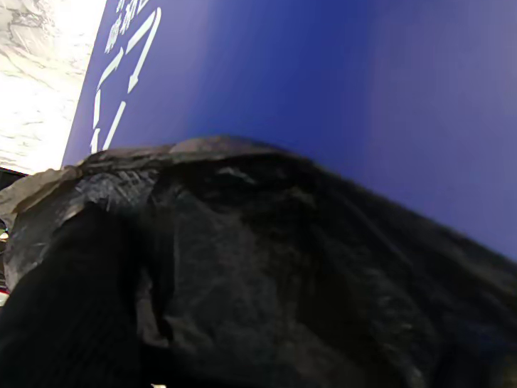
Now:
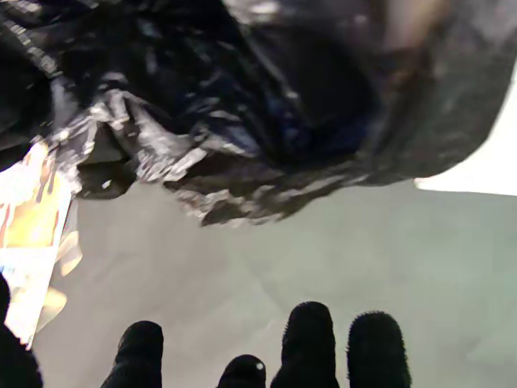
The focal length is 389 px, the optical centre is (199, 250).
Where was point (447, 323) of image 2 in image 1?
out of view
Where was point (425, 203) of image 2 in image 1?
out of view
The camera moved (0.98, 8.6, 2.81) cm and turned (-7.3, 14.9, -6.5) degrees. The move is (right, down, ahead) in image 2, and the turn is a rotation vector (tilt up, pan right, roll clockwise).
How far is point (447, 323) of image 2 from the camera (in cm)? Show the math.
In image 1: out of view, so can't triangulate
Estimated depth: about 44.6 cm
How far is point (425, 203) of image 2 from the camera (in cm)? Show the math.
In image 1: out of view, so can't triangulate
Estimated depth: about 49.3 cm
